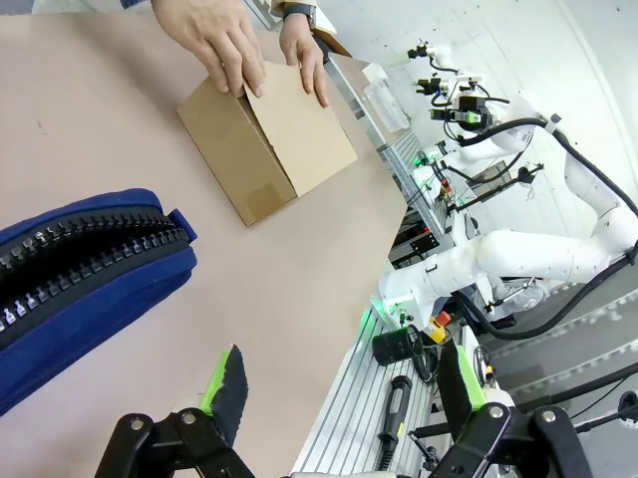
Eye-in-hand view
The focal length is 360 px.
Question: Depth estimate for pixel (311, 290), please. Round it.
Answer: 50 cm

Question: Farther one, pixel (228, 335) or pixel (614, 166)?
Answer: pixel (614, 166)

Question: If you measured from the camera, how much farther would pixel (365, 365) be than pixel (71, 141)? Round it.
Answer: 51 cm

Question: distance camera pixel (557, 291)
Round it.
Answer: 326 cm

